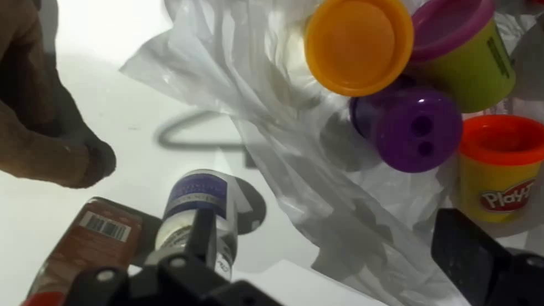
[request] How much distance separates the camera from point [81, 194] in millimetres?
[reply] approximately 275 millimetres
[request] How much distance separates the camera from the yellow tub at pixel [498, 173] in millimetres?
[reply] approximately 240 millimetres
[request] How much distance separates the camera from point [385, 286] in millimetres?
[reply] approximately 227 millimetres
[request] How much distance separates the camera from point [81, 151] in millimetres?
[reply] approximately 240 millimetres
